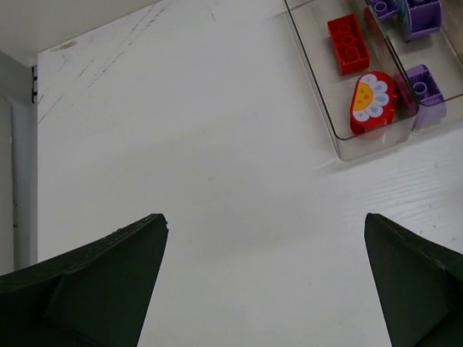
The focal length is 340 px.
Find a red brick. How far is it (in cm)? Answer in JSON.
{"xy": [349, 44], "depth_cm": 36.7}
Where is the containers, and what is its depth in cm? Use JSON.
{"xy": [366, 141], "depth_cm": 31.5}
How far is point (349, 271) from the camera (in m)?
0.325
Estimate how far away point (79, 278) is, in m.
0.087
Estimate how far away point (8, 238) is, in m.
0.496
